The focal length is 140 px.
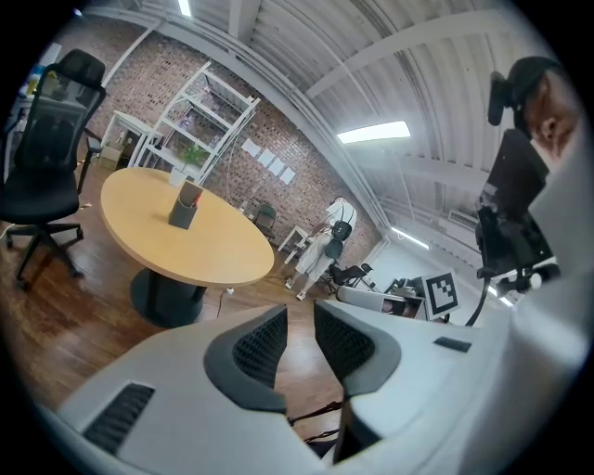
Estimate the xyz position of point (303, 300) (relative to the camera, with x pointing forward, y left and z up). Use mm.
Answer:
(2077, -87, -981)

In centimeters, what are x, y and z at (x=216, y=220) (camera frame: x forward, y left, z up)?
(72.8, 46.2, 9.7)

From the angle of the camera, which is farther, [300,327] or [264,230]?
[264,230]

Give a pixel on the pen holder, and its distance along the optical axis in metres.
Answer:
(184, 210), 0.432 metres

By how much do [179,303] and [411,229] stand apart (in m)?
5.10

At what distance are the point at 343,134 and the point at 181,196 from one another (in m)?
2.16

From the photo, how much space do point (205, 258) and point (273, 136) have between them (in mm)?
2617

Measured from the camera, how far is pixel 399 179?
240.5cm

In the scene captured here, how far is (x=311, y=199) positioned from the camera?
310.8 cm

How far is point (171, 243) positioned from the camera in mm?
358

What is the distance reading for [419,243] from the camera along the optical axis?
3.01 meters

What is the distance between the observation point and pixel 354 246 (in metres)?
4.39

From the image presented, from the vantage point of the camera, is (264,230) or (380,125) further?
(264,230)

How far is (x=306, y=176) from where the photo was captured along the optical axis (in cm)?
281.6

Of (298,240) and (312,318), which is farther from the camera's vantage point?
(298,240)

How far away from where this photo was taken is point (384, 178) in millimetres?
2766

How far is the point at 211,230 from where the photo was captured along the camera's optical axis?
1.974 feet

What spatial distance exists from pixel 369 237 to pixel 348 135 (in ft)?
11.84
